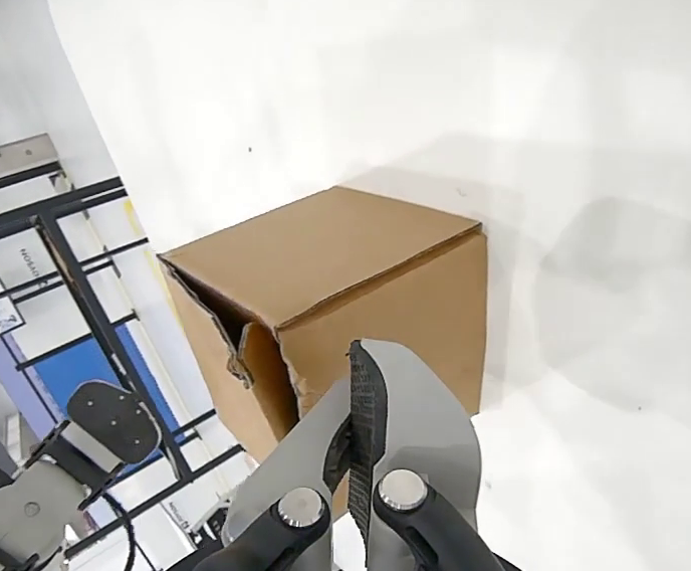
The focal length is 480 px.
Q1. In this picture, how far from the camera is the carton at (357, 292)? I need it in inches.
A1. 5.4 in

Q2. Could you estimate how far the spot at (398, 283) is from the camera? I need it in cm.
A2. 14.2 cm

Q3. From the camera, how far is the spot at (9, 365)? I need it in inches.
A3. 140.7 in

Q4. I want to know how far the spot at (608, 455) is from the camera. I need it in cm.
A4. 14.8 cm

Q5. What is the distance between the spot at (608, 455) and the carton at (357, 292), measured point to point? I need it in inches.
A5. 4.0 in

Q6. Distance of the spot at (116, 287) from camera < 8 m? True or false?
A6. true

